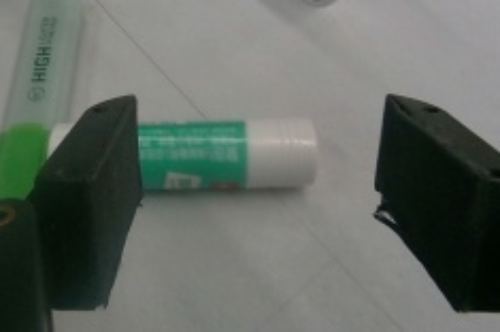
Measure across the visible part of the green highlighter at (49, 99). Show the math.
Physical size ≈ 2.6 cm
Opposite edges: (9, 90), (71, 104)
Size in pixels = sqrt((71 - 9)^2 + (104 - 90)^2) = 64 px
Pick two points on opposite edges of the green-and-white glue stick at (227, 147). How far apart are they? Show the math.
Physical size ≈ 2.3 cm
Opposite edges: (227, 122), (228, 186)
Size in pixels = sqrt((228 - 227)^2 + (186 - 122)^2) = 64 px
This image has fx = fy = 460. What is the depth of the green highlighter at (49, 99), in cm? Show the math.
Depth = focal length * physical size / size in pixels = 460 * 2.6 / 64 = 18.7 cm
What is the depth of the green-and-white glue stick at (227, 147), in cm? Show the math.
Depth = focal length * physical size / size in pixels = 460 * 2.3 / 64 = 16.5 cm
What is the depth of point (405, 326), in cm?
15.6
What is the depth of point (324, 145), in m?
0.194
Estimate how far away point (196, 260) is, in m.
0.166
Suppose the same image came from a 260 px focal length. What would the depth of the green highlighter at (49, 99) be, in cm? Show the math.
Depth = focal length * physical size / size in pixels = 260 * 2.6 / 64 = 10.6 cm
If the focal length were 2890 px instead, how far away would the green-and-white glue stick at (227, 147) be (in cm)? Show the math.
Depth = focal length * physical size / size in pixels = 2890 * 2.3 / 64 = 103.9 cm
